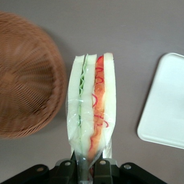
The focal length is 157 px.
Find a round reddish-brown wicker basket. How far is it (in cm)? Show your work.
Location: (12, 75)
Edges: (23, 18), (23, 136)
Size in pixels = 136 − 18 = 118 px
True size ≈ 27.3 cm
Distance = focal length × true size ÷ size in pixels = 157 × 27.3 ÷ 118 = 36.3 cm
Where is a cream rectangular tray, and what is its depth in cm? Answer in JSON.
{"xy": [178, 107], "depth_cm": 46.4}
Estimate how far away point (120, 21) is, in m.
0.404
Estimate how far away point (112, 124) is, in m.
0.134
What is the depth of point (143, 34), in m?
0.415
